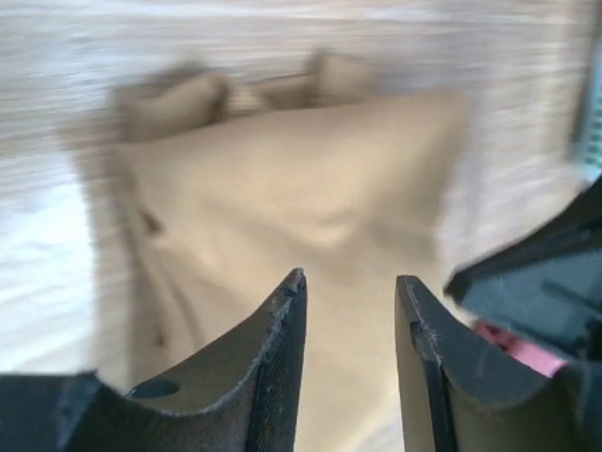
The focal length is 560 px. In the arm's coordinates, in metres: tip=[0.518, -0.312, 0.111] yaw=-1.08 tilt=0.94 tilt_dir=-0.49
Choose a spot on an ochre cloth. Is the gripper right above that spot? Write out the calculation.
Ochre cloth: pixel (256, 180)
Where the gripper would land: (210, 214)
Error right in the picture ≈ 0.019 m
Error up in the picture ≈ 0.007 m
Picture right, in the arm's axes = (cos(yaw), sin(yaw)) = (cos(-1.08), sin(-1.08)) = (0.471, -0.882)
Picture up, in the arm's axes = (-sin(yaw), cos(yaw)) = (0.882, 0.471)
Move = error right · picture right + error up · picture up = 0.019 · (0.471, -0.882) + 0.007 · (0.882, 0.471) = (0.015, -0.013) m
Target = tip + move = (0.518, -0.312) + (0.015, -0.013) = (0.533, -0.325) m
Length of the move = √(0.015² + (-0.013)²) = 0.01985 m
Lined up (within 0.02 m)? 0.01985 < 0.02, so yes
